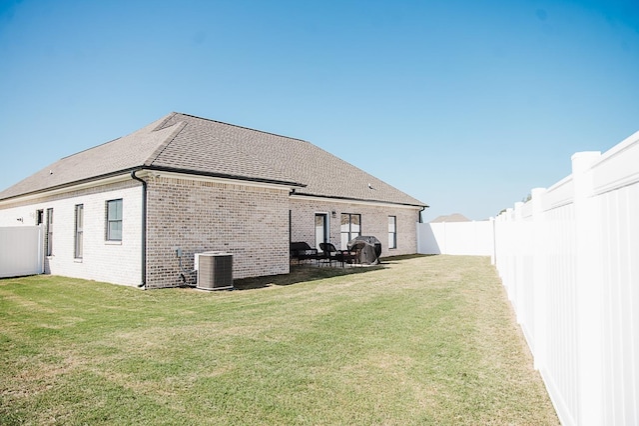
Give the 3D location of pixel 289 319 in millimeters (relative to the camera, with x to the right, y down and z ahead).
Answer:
(-599, 2090, 7535)

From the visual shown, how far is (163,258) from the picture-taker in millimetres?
11484

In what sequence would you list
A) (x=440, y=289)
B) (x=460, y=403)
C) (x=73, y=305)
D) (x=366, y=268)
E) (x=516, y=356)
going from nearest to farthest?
(x=460, y=403), (x=516, y=356), (x=73, y=305), (x=440, y=289), (x=366, y=268)

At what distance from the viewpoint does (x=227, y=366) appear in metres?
4.95

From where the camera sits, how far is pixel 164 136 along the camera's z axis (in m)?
14.5

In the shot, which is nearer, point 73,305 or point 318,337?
point 318,337

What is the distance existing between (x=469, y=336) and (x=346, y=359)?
235 centimetres

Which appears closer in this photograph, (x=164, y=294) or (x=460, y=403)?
(x=460, y=403)

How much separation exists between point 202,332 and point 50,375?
91.6 inches

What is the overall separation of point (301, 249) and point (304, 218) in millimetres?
1681

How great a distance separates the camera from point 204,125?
17.6 metres

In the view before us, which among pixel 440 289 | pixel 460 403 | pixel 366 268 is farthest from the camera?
pixel 366 268

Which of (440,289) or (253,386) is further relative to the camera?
(440,289)

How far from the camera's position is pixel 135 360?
5242 millimetres

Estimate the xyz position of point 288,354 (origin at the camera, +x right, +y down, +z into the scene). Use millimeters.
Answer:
(-440, 1978, 5367)

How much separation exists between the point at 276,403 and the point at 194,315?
4794 mm

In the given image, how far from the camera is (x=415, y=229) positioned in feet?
90.6

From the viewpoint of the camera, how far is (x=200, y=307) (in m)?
8.95

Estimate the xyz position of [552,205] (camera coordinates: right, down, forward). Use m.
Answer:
(2.16, -0.07, 3.55)

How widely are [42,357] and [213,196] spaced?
25.4 feet

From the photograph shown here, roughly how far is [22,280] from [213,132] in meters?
9.25

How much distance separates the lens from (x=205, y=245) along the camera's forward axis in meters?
12.5

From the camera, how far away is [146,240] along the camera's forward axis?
439 inches
